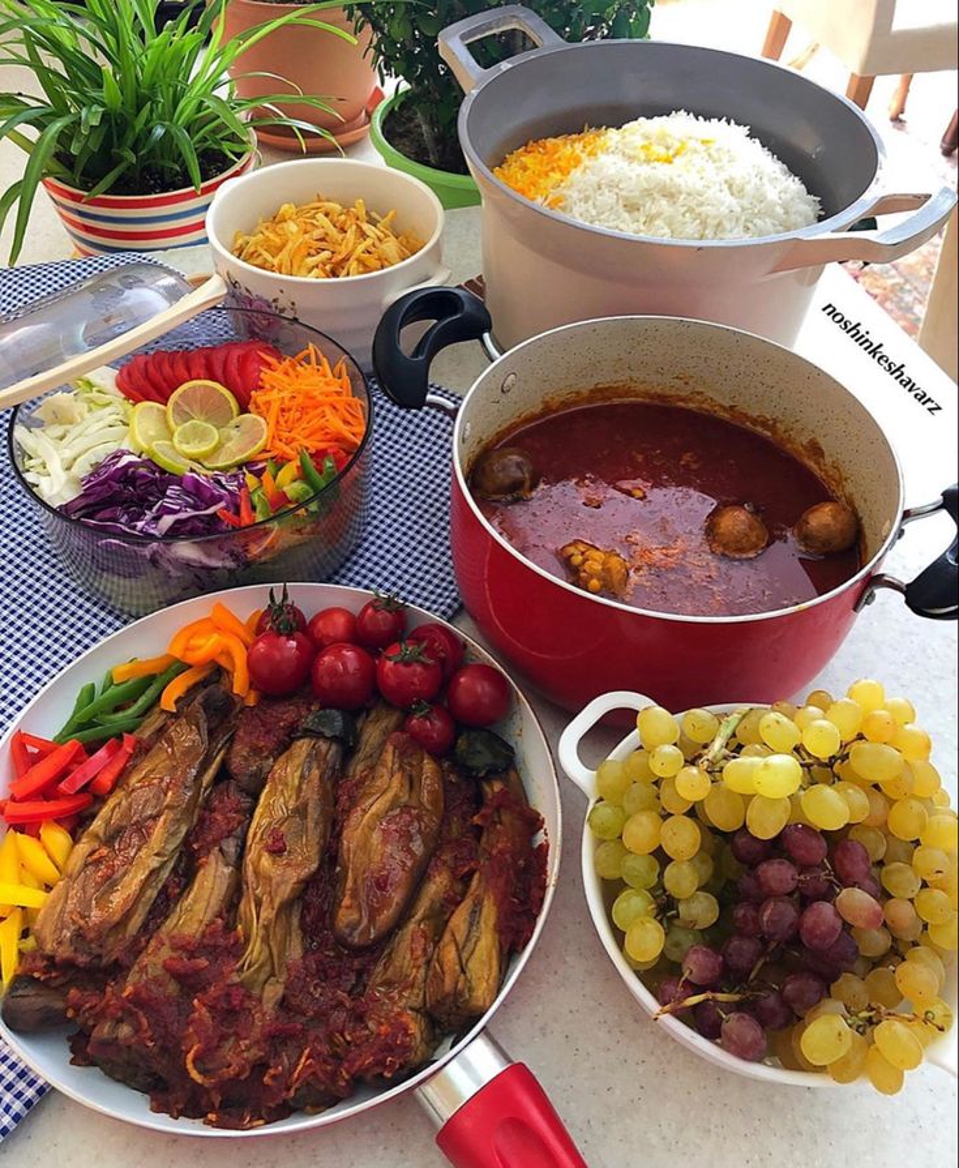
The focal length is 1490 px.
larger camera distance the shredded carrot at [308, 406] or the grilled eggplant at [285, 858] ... the shredded carrot
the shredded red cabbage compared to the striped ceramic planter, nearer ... the shredded red cabbage
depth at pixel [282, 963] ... 74.2 centimeters
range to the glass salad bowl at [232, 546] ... 87.9 centimeters
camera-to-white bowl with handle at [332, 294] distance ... 98.3 centimeters
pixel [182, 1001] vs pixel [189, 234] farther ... pixel [189, 234]
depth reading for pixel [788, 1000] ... 69.4 centimeters
